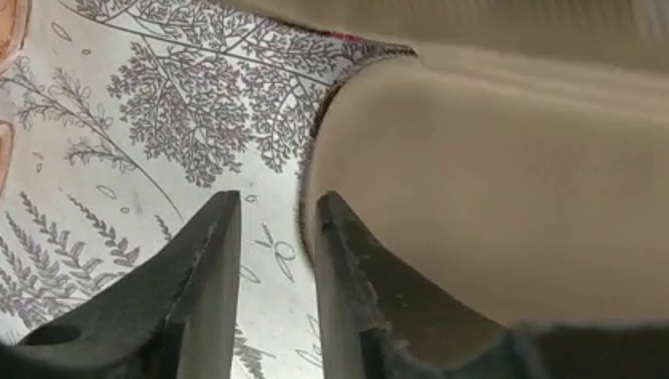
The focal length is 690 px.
lens-to-spot at pixel (198, 304) distance: 3.6 in
the spot at pixel (339, 264) or the spot at pixel (221, 40) farther away: the spot at pixel (221, 40)
lens-to-spot at pixel (219, 87) distance: 7.7 in
spatial distance the spot at pixel (329, 96) to the spot at pixel (339, 264): 3.3 in
the spot at pixel (559, 173) behind the spot at pixel (133, 327) (depth): 2.7 in
the spot at pixel (329, 96) depth: 7.1 in
